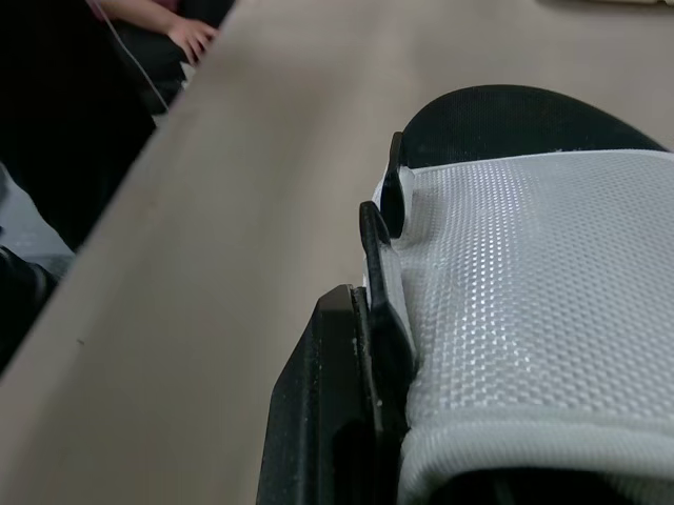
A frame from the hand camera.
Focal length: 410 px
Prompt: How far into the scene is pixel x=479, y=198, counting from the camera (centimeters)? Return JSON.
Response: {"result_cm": 9.3}

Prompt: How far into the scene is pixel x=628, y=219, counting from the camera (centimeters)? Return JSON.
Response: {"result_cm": 7.9}

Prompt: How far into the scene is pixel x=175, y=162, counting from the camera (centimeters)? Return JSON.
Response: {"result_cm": 21.0}

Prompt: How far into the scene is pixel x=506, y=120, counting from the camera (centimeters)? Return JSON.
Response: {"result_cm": 10.7}

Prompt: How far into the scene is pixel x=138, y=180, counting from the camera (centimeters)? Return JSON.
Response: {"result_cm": 20.6}

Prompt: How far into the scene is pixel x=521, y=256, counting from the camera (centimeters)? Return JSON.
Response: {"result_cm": 7.5}

